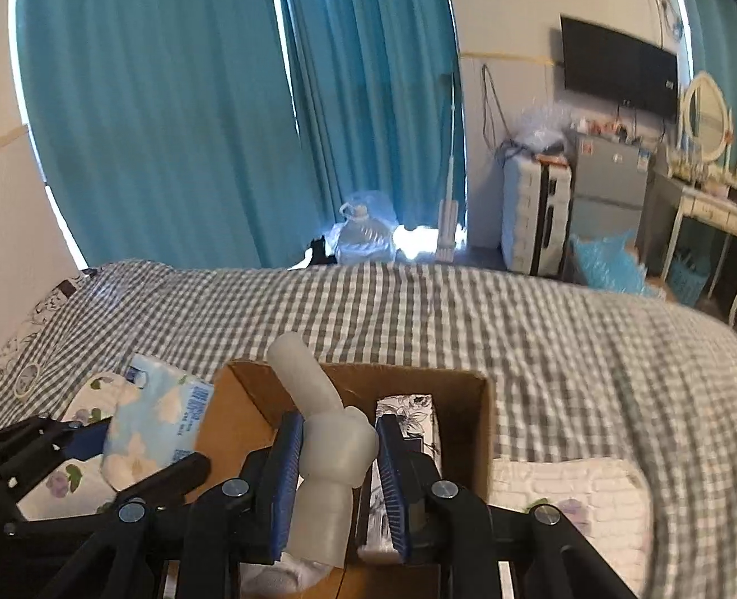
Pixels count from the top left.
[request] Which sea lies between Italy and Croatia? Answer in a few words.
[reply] The Adriatic Sea
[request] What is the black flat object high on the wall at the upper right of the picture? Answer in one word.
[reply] Television
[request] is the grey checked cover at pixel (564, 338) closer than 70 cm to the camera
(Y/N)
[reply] Y
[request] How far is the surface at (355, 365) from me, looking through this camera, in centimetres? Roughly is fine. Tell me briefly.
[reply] 26 cm.
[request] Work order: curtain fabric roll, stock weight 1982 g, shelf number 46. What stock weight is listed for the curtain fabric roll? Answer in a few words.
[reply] 1982 g
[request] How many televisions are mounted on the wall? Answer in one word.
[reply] One
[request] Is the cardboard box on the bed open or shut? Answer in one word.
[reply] Open
